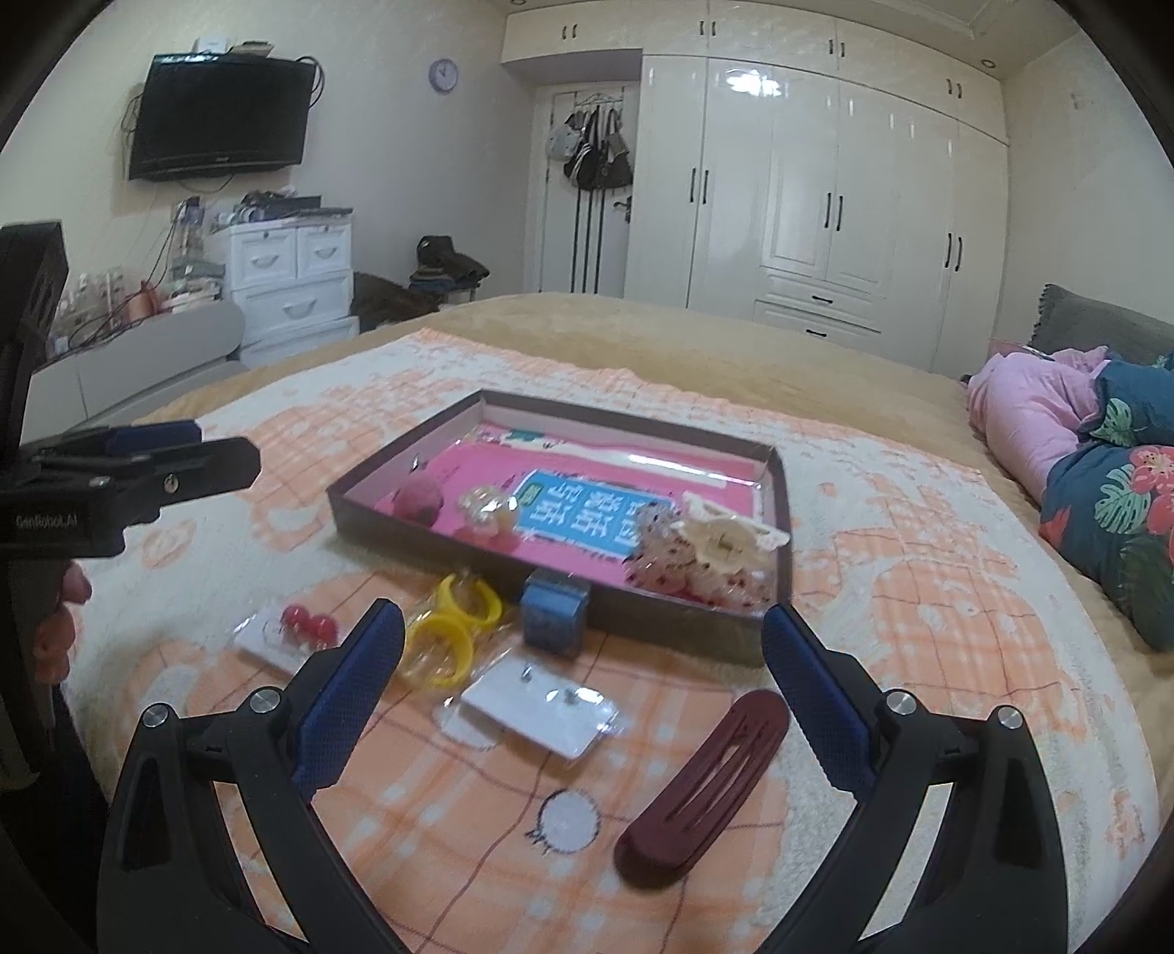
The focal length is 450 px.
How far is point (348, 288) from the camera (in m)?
1.474
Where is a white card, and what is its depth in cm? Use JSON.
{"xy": [309, 626], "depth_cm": 19.0}
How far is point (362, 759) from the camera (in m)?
0.151
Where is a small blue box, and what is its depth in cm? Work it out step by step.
Pixel: (556, 613)
Edges: (520, 607), (586, 620)
Size in pixels = √((586 − 520)² + (620 − 607)²) = 67 px
Real size ≈ 3.3 cm
Distance from the camera = focal length × real size / size in pixels = 450 × 3.3 / 67 = 22.2 cm
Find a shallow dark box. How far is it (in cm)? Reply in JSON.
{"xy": [456, 547], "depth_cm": 24.9}
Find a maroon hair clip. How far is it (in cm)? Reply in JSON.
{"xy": [705, 782], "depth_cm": 15.9}
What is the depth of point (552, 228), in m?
3.076
